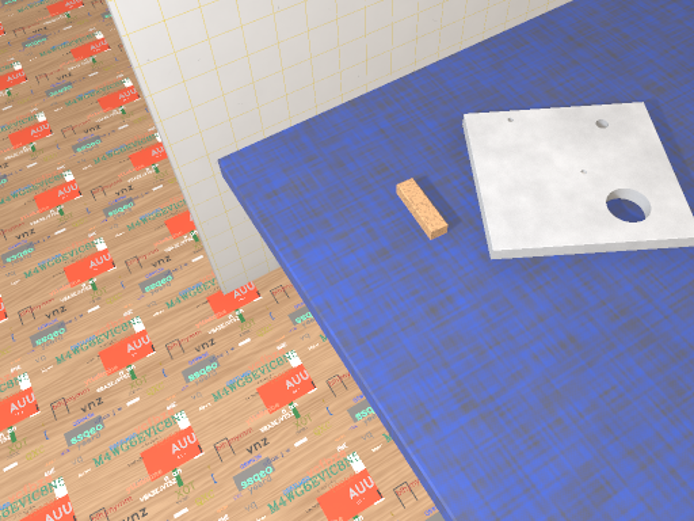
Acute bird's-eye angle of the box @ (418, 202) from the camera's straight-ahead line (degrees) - 24 deg
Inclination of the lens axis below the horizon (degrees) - 57 deg
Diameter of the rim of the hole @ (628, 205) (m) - 0.040 m
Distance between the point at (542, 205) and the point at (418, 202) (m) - 0.115 m
